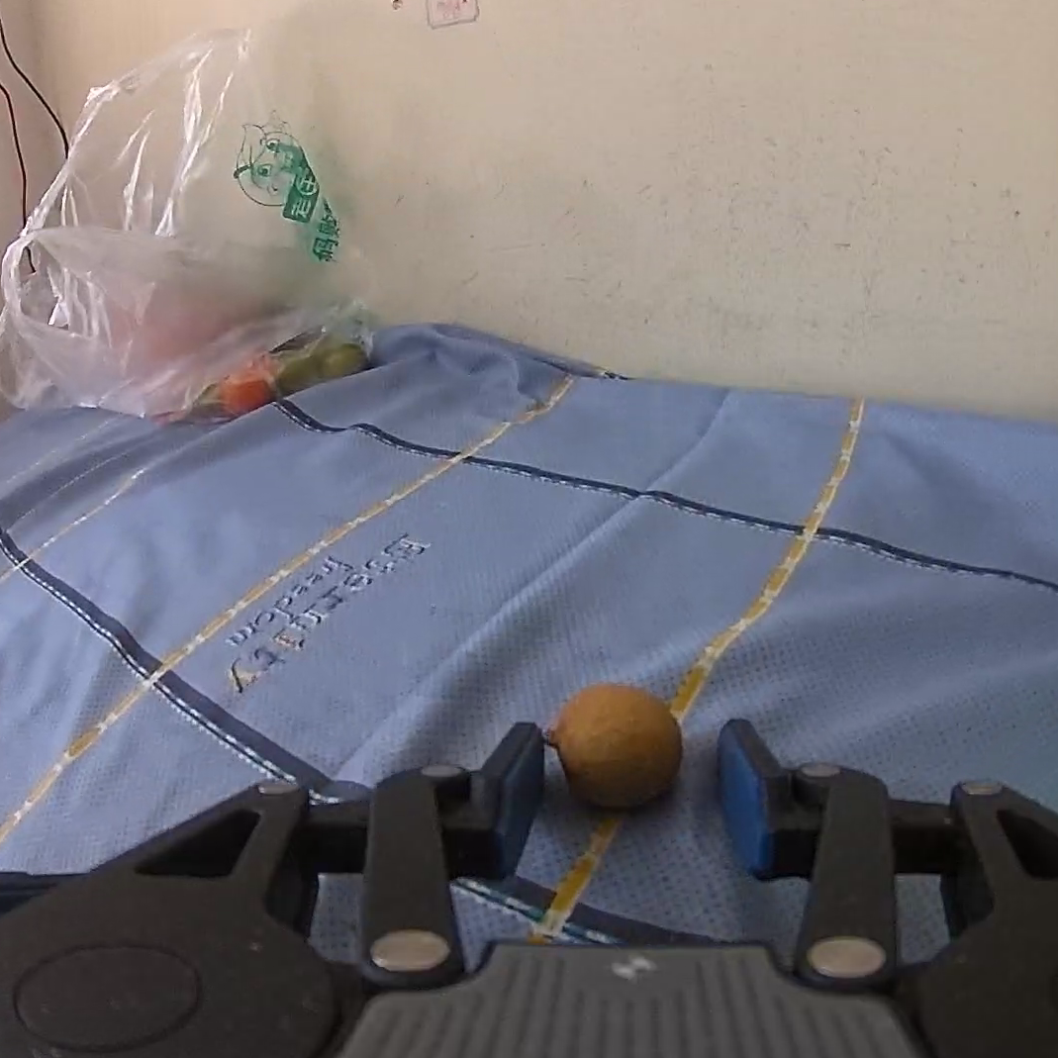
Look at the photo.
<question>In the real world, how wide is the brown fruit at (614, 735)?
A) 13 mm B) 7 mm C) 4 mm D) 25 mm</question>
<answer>D</answer>
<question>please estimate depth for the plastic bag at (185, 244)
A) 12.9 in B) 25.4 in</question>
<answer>A</answer>
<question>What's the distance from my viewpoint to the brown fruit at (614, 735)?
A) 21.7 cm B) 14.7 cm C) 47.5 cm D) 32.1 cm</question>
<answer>B</answer>
